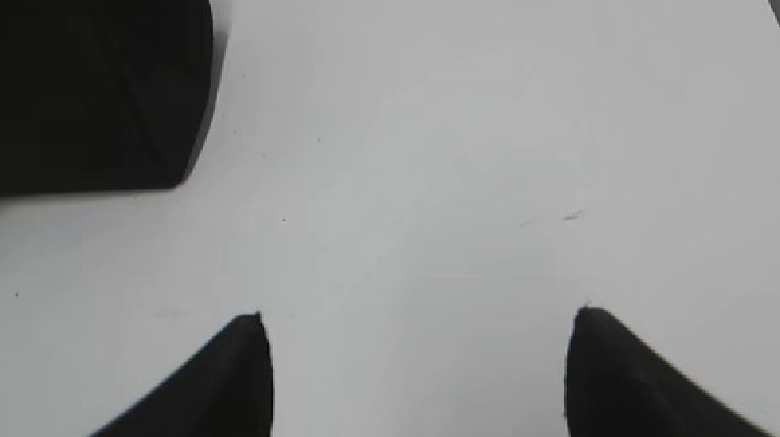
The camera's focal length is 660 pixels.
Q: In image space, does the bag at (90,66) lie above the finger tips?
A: Yes.
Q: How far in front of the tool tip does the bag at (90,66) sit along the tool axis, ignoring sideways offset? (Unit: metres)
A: About 0.215 metres, forward only.
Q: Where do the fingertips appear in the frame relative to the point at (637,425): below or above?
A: In the frame, the fingertips are above the point at (637,425).
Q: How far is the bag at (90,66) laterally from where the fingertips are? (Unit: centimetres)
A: About 14.9 centimetres left, I think.
